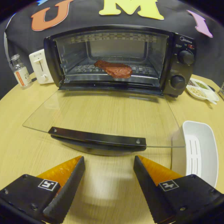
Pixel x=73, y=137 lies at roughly 5.1 in from the camera.
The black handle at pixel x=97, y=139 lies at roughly 4.9 in from the camera.
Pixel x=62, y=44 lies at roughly 8.0 in from the camera.
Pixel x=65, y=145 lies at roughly 6.4 in from the camera.
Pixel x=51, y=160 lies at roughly 5.5 in from the camera.
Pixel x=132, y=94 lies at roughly 11.0 in from the camera.
